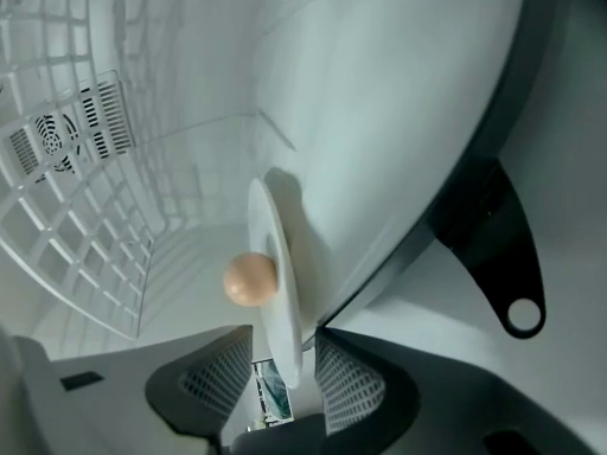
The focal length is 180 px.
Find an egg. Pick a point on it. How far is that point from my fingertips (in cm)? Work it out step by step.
Where the fingertips would meet: pixel (275, 327), depth ~ 10.7 cm
Egg: pixel (251, 279), depth ~ 11.9 cm
Forward = object depth - fingertip depth = 11.9 - 10.7 = 1.2 cm
Right of the fingertips ~ -1.6 cm
Down from the fingertips ~ -2.9 cm
Distance = sqrt(forward**2 + right**2 + down**2) = sqrt(1.2**2 + (-1.6)**2 + (-2.9)**2) = 3.5 cm
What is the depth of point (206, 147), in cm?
19.1
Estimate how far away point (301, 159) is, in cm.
7.5
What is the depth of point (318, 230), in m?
0.072
